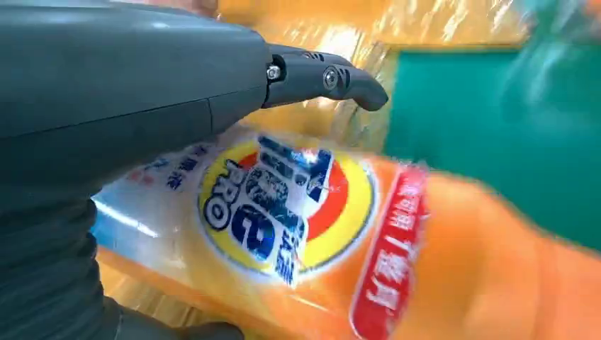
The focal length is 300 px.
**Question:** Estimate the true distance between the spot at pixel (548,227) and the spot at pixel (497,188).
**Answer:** 3.5cm

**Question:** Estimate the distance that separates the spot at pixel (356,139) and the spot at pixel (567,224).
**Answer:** 14.3cm

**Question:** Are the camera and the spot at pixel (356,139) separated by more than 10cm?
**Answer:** yep

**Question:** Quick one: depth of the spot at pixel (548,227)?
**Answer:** 17.7cm

